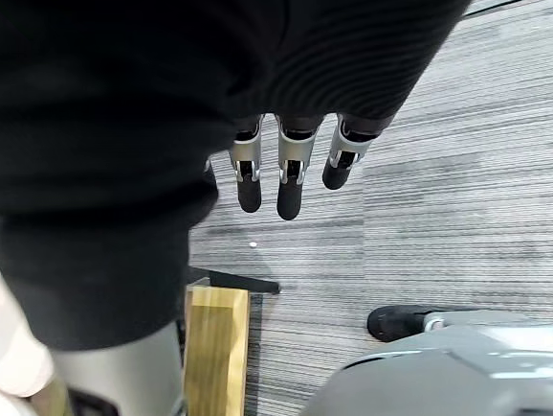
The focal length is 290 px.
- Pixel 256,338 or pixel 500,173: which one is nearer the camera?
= pixel 500,173
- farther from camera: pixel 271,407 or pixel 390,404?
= pixel 271,407
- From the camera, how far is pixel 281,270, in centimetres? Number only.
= 61.7
